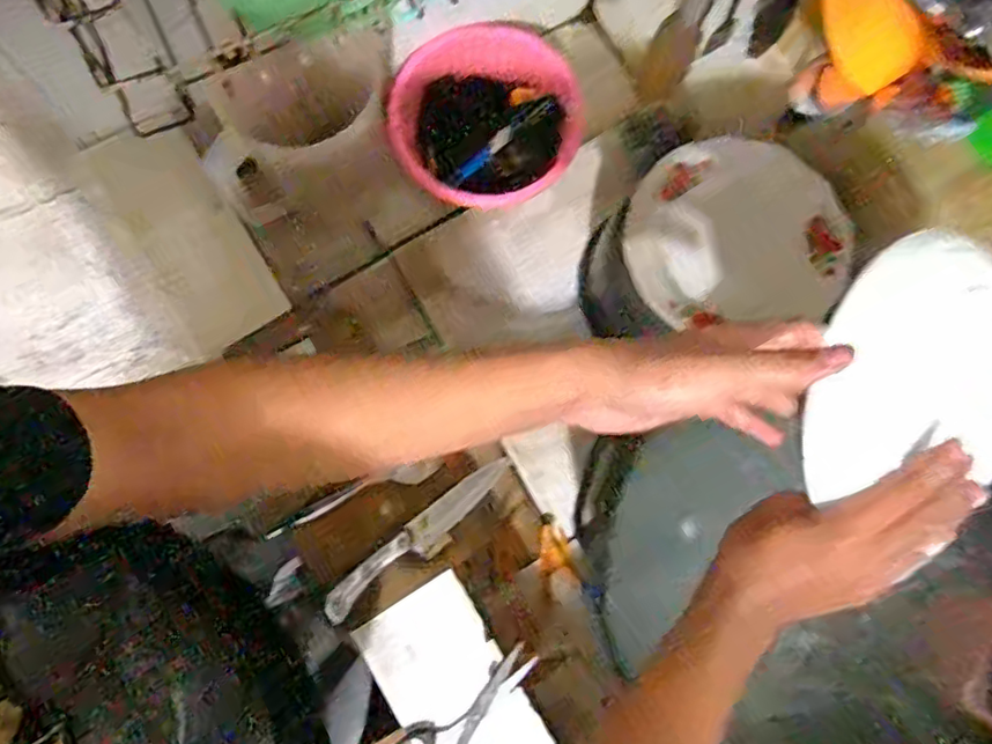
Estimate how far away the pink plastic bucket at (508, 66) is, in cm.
84.6
